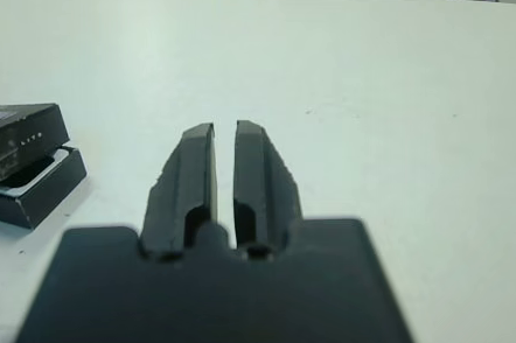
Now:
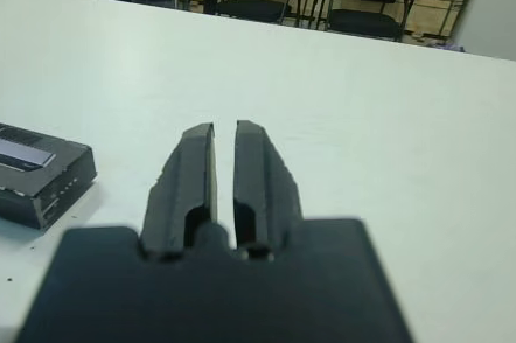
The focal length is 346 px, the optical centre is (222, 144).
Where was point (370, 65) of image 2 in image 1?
[393, 26]
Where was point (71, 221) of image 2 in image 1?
[67, 220]
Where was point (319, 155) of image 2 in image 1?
[334, 129]
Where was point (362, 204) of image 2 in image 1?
[384, 181]
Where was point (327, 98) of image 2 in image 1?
[344, 65]
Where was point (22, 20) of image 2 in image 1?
[25, 11]
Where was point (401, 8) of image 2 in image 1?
out of view
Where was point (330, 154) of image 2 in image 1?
[348, 127]
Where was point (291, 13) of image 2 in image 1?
out of view
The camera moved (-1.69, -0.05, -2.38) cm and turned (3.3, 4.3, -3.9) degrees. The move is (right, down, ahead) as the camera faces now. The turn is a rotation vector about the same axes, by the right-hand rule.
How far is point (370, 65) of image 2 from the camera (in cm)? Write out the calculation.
Same point in image 1: (393, 26)
Lens distortion: small
Corrected for the turn = (393, 26) rotated by (-3.3, -4.3, 3.9) degrees = (366, 62)
Shift in x = 366 - 370 = -4 px, too small to triangulate
Depth ≈ 50.8 cm
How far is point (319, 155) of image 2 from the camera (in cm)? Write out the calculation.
Same point in image 1: (334, 129)
Lens distortion: small
Corrected for the turn = (334, 129) rotated by (-3.3, -4.3, 3.9) degrees = (306, 156)
Shift in x = 306 - 319 = -13 px
Pixels from centre = 306 - 222 = 84 px
Depth = (focal length · move right - pixels from centre · move ahead) / shift = (346 · (-1.69) - 84 · (-2.38)) / (-13) = (-584.74 - (-199.92)) / (-13) = -384.82 / (-13) = 29.6 cm
